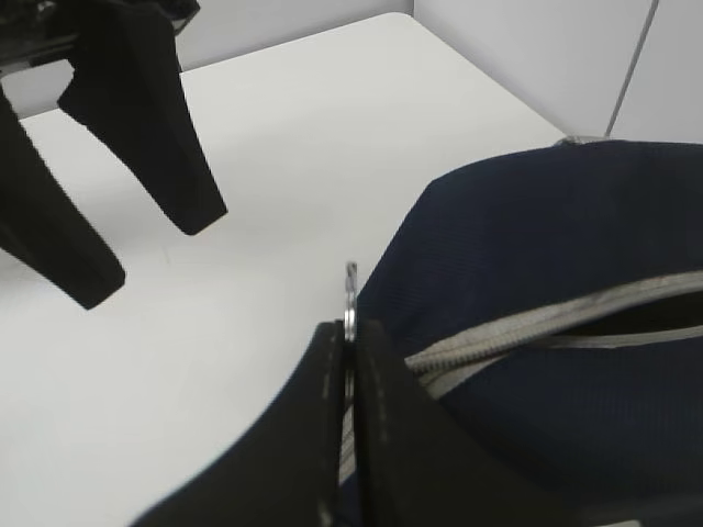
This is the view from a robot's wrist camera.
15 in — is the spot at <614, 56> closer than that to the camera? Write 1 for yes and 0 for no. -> 0
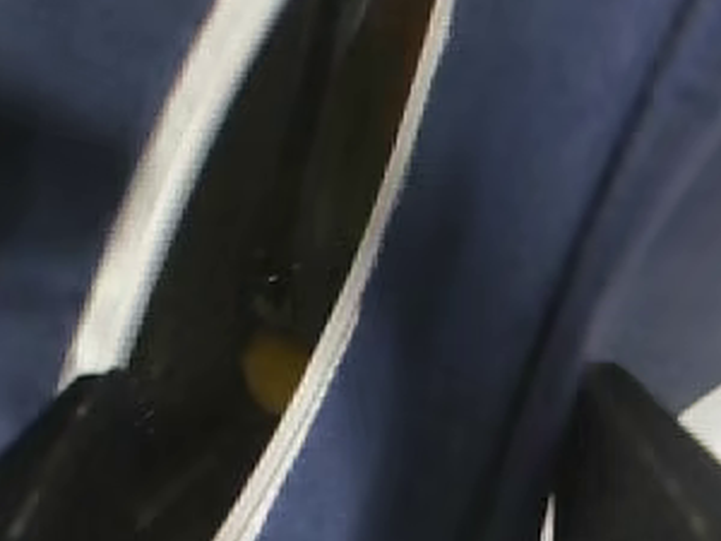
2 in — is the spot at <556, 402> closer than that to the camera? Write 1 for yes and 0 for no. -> 0
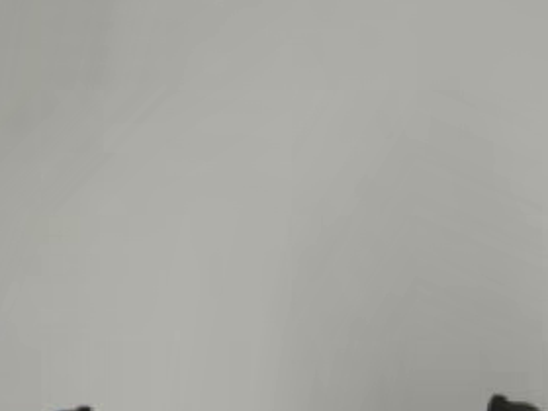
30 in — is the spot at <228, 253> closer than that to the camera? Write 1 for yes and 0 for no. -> 1
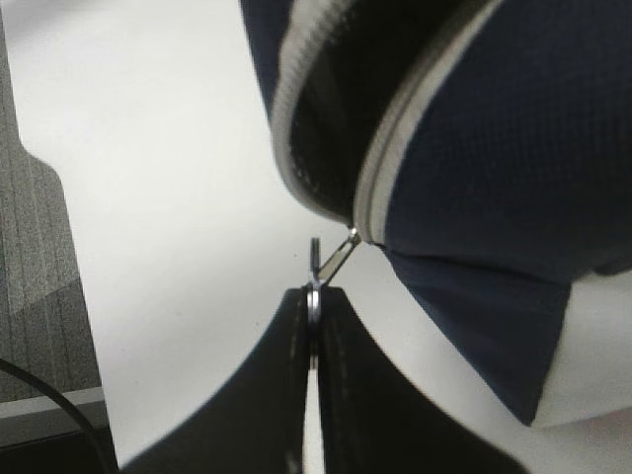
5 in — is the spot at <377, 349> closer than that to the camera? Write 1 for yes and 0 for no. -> 1
